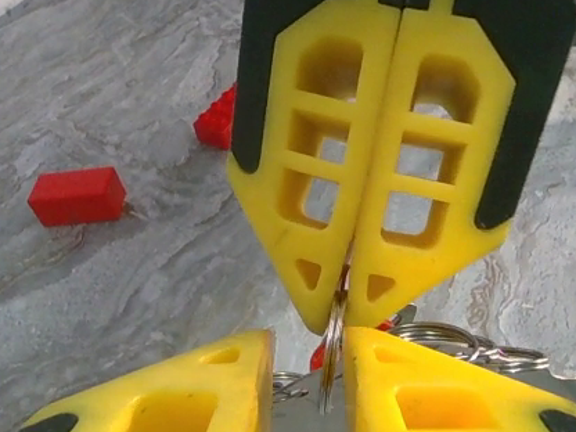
The red block at (78, 195) is positioned to the gripper's left.
Along the gripper's pointing direction, the red block at (78, 195) lies ahead of the fingertips by 26.9 cm.
